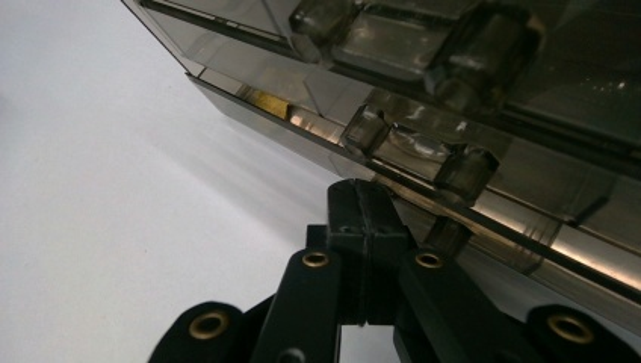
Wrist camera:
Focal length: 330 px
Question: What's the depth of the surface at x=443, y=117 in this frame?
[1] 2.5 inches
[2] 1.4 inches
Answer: 1

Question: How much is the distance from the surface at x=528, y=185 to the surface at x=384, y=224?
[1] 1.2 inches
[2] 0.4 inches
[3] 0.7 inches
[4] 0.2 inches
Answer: 1

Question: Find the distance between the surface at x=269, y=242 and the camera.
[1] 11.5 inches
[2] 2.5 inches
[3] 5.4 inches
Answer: 3

